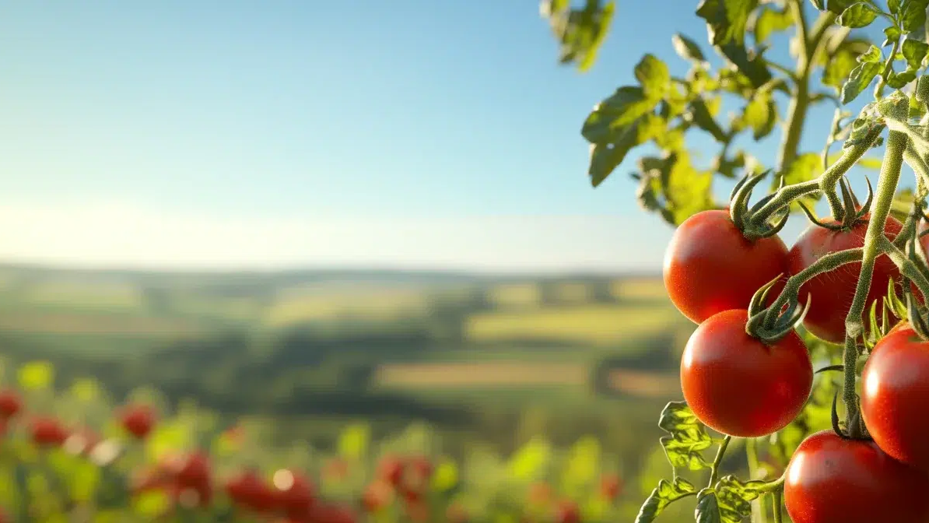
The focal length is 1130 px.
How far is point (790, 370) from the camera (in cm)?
43.9
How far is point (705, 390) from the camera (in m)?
0.447
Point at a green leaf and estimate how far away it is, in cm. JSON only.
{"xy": [646, 522], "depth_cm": 47.6}
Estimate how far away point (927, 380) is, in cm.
38.8
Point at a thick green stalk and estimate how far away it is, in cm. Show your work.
Location: (869, 263)
Edges: (850, 433), (905, 102)
Size in pixels = √((905 − 850)² + (433 − 102)²) = 336 px
Real size ≈ 12.5 cm
Distance = focal length × real size / size in pixels = 1130 × 12.5 / 336 = 42.0 cm
